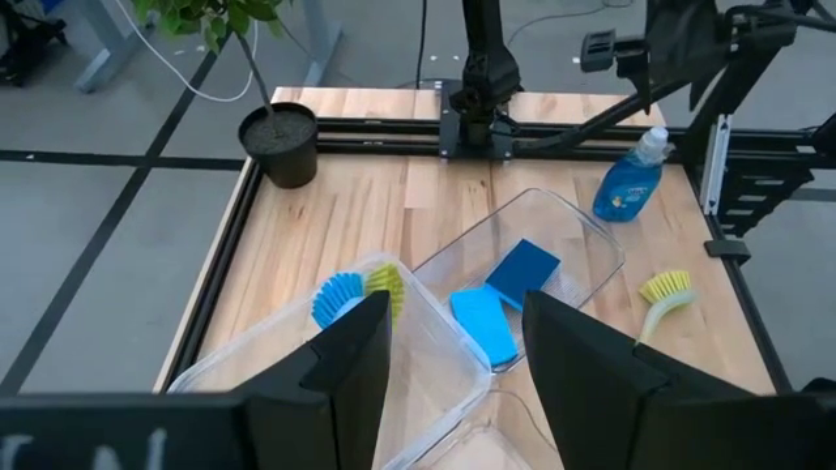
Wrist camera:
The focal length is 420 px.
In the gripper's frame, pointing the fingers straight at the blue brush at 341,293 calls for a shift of 3.5 in to the left and 5.2 in down.
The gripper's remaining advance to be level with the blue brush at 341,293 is 10.6 in.
